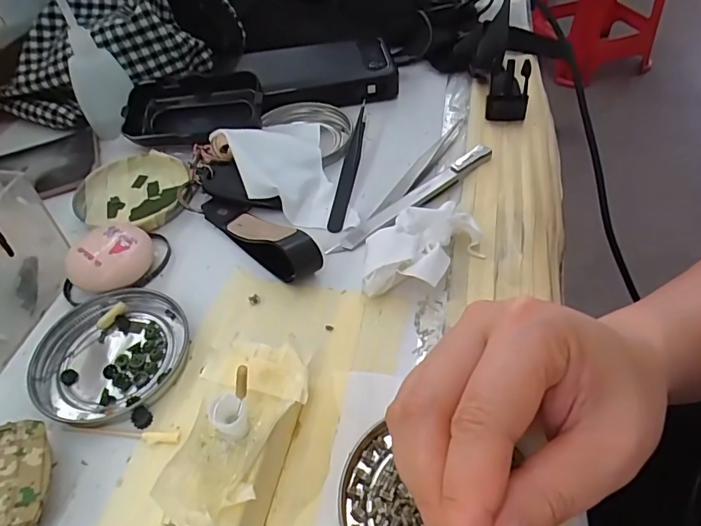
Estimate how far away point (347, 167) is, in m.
0.351
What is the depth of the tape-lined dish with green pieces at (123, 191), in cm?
34.7
